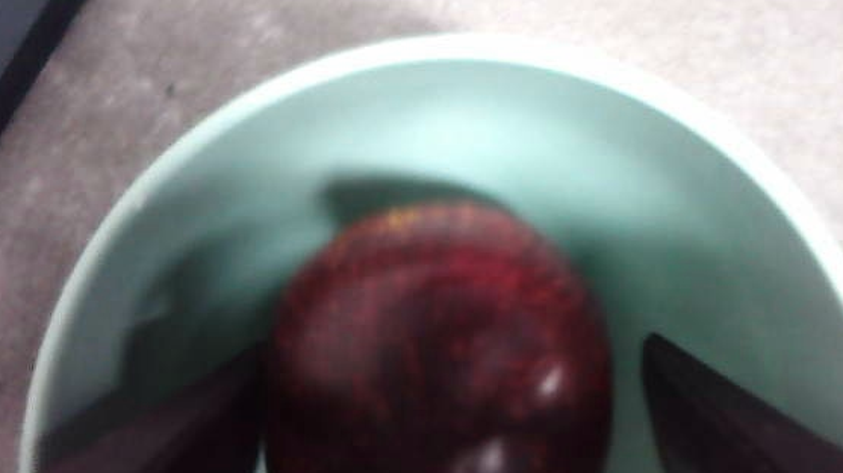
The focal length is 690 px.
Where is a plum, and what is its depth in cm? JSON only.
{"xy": [438, 378], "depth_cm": 9.3}
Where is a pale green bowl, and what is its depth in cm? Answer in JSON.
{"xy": [752, 222], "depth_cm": 10.9}
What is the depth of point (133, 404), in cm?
11.5
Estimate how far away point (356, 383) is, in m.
0.095
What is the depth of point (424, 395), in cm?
9.3
